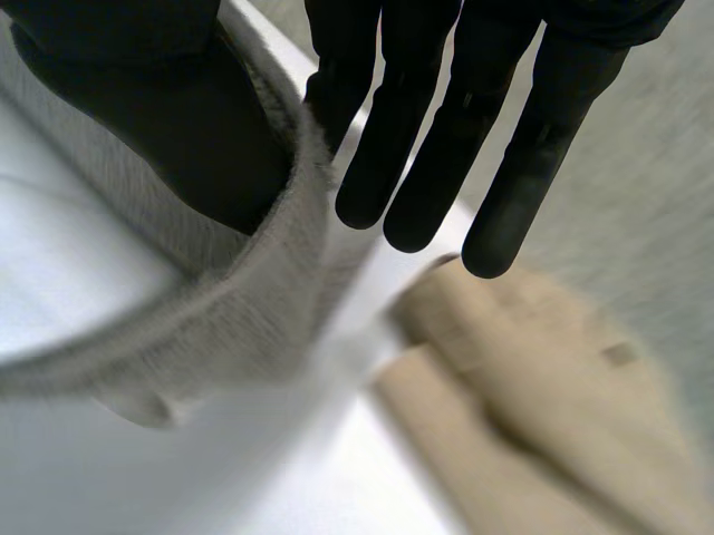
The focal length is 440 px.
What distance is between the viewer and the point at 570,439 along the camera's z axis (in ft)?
0.718

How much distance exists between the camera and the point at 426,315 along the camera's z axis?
24.7 centimetres

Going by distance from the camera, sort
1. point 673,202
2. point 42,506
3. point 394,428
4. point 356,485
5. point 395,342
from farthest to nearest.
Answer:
point 673,202
point 395,342
point 394,428
point 356,485
point 42,506

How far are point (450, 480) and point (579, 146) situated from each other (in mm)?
498

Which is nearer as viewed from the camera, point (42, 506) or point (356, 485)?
point (42, 506)

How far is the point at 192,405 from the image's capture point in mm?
169

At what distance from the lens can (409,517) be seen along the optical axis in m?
0.198

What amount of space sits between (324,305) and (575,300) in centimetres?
22.4

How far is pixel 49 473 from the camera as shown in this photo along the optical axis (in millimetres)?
127

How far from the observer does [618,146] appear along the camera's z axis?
0.545 meters

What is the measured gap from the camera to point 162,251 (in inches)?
8.22

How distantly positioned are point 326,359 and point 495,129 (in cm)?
46.8

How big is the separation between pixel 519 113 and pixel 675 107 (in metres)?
0.173

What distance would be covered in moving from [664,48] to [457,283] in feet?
1.530

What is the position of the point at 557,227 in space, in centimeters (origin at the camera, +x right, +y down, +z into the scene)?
(28.1, -5.0, 60.4)

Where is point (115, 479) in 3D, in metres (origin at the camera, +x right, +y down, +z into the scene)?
(-0.074, 0.068, 0.136)

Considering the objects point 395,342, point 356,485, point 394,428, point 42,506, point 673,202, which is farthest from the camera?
point 673,202

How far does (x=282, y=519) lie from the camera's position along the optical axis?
6.35 inches

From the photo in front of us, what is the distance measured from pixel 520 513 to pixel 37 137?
291 millimetres

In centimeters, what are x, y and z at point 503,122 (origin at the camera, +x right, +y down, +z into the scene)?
(19.9, -18.8, 57.9)

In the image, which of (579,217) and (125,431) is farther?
(579,217)

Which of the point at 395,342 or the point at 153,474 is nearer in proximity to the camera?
the point at 153,474

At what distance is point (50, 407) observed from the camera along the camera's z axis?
138 millimetres
